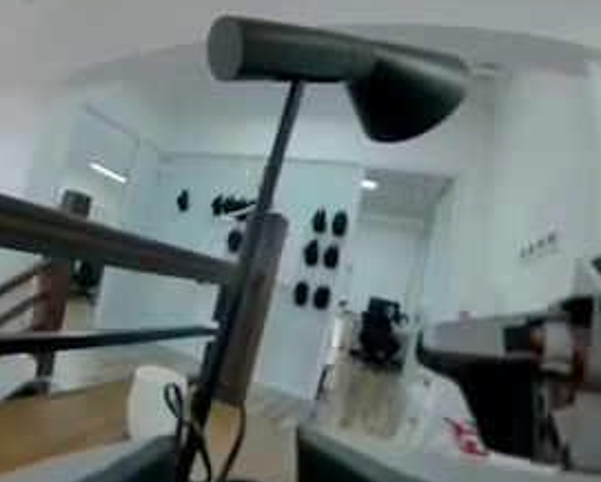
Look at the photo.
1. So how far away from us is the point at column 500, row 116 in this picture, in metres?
About 2.884 m
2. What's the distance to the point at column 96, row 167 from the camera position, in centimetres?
About 329.8 cm
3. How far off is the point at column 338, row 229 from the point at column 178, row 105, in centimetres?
About 252.6 cm
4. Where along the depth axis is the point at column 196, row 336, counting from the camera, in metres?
About 0.997 m
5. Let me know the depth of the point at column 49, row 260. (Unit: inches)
About 67.9 in
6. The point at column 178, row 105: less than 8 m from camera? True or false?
True
